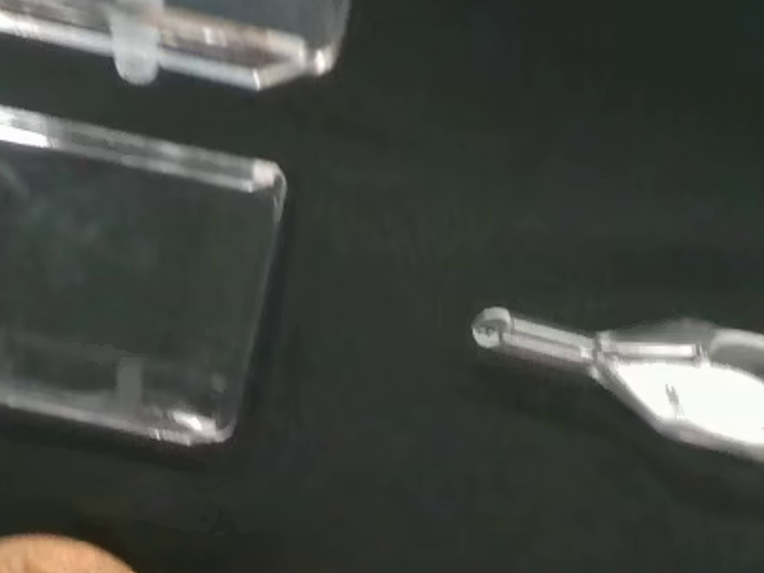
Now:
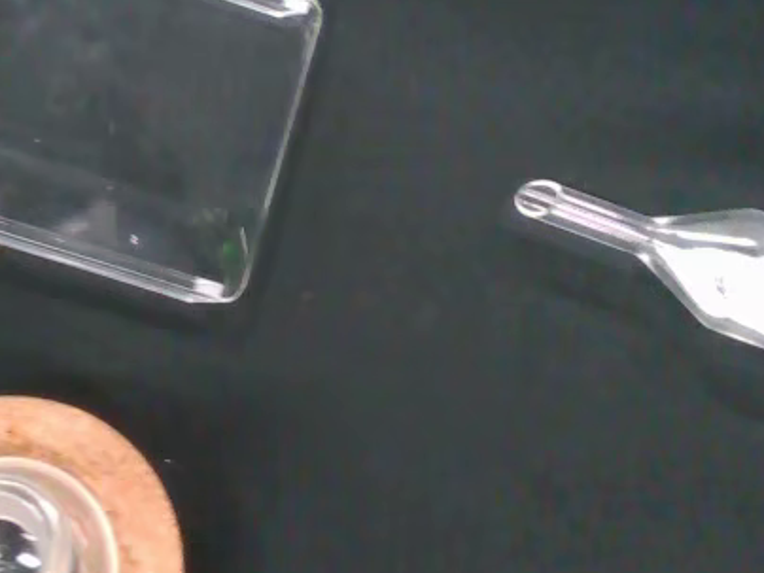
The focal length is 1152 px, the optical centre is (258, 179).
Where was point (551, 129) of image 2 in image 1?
[501, 265]
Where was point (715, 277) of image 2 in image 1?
[665, 386]
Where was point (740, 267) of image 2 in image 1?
[687, 376]
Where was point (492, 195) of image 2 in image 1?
[454, 327]
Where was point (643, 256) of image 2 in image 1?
[593, 373]
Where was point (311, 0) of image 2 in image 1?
[276, 173]
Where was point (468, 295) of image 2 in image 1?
[439, 420]
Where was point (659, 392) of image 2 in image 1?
[625, 495]
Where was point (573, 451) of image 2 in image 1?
[550, 556]
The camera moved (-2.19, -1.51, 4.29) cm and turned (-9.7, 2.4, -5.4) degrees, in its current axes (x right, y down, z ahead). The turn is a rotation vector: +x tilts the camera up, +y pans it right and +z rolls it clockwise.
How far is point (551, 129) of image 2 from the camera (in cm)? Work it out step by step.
Same point in image 1: (501, 265)
Lens distortion: small
With the camera's turn undone = (501, 265) rotated by (9.7, -2.4, 5.4) degrees = (451, 90)
Parallax in x = 451 - 551 = -100 px
Pixels from centre = 451 - 258 = 193 px
Depth = (focal length * move right - pixels from centre * move ahead) / parallax = (1152 * (-2.19) - 193 * 4.29) / (-100) = (-2522.88 - 827.97) / (-100) = -3350.85 / (-100) = 33.5 cm
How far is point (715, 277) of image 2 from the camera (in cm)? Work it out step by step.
Same point in image 1: (665, 386)
Lens distortion: small
With the camera's turn undone = (665, 386) rotated by (9.7, -2.4, 5.4) degrees = (593, 221)
Parallax in x = 593 - 715 = -122 px
Pixels from centre = 593 - 258 = 335 px
Depth = (focal length * move right - pixels from centre * move ahead) / parallax = (1152 * (-2.19) - 335 * 4.29) / (-122) = (-2522.88 - 1437.15) / (-122) = -3960.03 / (-122) = 32.5 cm
